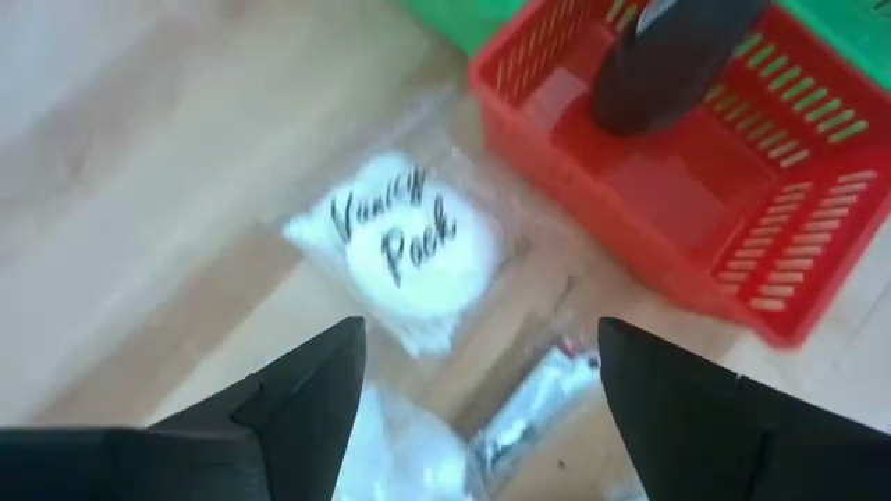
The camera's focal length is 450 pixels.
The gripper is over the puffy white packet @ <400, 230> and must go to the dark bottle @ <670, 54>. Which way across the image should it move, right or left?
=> right
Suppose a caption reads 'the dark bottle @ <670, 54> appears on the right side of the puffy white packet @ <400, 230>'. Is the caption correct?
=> yes
